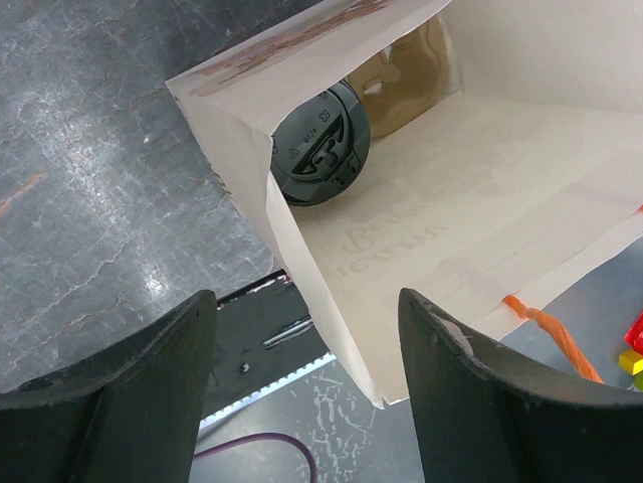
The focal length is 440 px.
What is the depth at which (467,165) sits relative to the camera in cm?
27.2

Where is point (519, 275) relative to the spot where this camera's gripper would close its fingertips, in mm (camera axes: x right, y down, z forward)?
(90, -5, 37)

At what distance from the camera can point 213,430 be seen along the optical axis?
1.535ft

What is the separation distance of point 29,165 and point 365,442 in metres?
0.487

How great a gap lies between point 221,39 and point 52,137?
0.487ft

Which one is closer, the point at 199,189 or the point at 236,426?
the point at 199,189

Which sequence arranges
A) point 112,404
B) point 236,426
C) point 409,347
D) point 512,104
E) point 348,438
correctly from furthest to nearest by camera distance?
point 348,438 → point 236,426 → point 512,104 → point 409,347 → point 112,404

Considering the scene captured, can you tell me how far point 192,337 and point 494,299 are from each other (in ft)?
0.410

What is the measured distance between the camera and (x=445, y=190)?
26.0 cm

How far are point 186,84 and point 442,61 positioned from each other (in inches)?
8.37

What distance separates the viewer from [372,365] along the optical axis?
0.588 ft

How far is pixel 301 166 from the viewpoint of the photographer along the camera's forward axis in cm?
27.9

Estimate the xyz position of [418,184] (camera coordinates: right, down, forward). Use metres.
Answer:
(0.062, -0.036, 0.280)

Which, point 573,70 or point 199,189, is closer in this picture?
point 573,70

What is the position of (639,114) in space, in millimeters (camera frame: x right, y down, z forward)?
(170, -68, 235)

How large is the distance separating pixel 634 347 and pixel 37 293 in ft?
2.741

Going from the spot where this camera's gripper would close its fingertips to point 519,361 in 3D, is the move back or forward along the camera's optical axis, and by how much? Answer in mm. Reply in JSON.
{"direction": "back", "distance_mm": 63}

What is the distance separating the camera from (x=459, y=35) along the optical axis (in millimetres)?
342

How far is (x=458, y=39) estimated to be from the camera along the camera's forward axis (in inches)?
13.56

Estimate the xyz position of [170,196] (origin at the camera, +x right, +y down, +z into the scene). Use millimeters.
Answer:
(-129, -38, 367)

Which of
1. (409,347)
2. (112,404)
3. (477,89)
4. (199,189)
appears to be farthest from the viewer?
(199,189)

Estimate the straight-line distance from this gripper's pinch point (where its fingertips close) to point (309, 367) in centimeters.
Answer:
35.7

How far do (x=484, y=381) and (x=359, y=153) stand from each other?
228mm

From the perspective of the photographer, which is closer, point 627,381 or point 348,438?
point 348,438

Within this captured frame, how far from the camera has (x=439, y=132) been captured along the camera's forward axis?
1.069 feet

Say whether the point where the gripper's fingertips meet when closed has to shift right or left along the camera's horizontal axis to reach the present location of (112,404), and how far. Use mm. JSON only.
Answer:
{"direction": "left", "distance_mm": 28}

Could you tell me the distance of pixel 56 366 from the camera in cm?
38.2
